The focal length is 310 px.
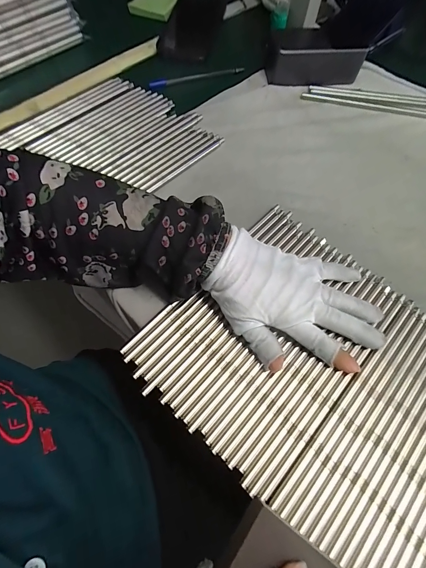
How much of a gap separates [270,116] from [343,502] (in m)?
0.43

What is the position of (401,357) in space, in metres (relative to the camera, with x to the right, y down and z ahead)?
(0.172, 0.067, 0.278)

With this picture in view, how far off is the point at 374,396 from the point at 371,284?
4.29 inches

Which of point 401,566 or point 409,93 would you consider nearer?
point 401,566

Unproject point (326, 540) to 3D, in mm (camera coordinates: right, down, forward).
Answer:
(80, 181, 215)

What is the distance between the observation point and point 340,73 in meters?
0.45

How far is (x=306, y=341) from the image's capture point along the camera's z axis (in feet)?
0.86

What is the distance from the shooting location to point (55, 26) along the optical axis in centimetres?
45.2

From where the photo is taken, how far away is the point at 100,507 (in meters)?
0.23

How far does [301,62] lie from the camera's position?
0.42m

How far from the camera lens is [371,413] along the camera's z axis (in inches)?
10.04

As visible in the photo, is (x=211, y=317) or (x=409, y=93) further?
(x=409, y=93)

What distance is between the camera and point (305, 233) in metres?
0.33

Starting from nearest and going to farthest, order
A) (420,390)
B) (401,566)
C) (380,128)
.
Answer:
(401,566), (420,390), (380,128)

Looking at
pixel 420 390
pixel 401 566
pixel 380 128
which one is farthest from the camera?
pixel 380 128

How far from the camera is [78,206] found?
227 millimetres

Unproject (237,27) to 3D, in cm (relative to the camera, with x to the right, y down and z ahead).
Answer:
(4.5, -47.0, 56.0)

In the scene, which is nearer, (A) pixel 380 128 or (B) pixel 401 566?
(B) pixel 401 566

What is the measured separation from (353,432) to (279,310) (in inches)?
4.49

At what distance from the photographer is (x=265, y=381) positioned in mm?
261

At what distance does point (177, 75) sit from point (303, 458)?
49.8cm

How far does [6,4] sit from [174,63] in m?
0.22

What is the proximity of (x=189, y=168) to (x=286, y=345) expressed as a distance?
0.24 m
